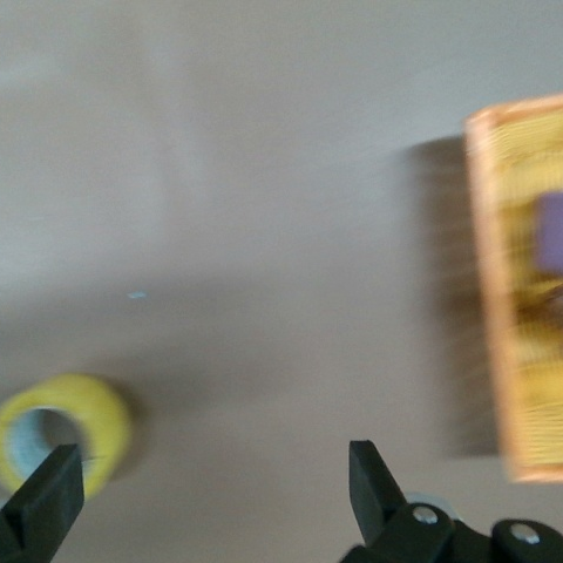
### Is the gap between the fingertips and the yellow tray seen at (554,143) smaller than 20 cm?
No

### Is the gap between the fingertips and the tape seen at (17,446) smaller than 80 cm?
Yes

